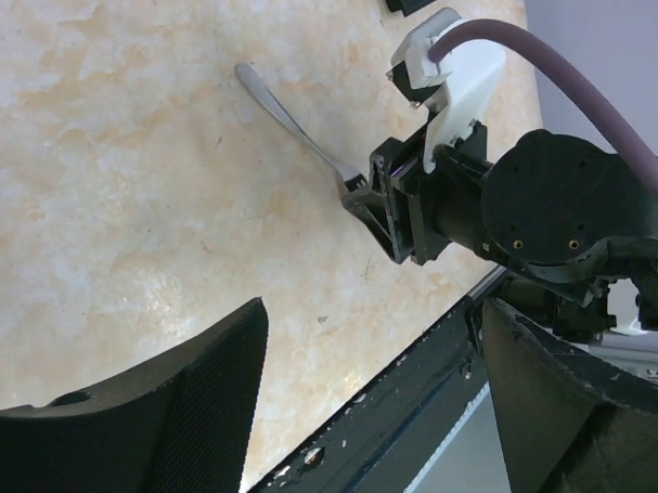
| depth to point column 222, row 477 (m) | 0.106 |
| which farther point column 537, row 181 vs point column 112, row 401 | point column 537, row 181 |
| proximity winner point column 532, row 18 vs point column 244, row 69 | point column 244, row 69 |
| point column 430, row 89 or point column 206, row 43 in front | point column 430, row 89 |
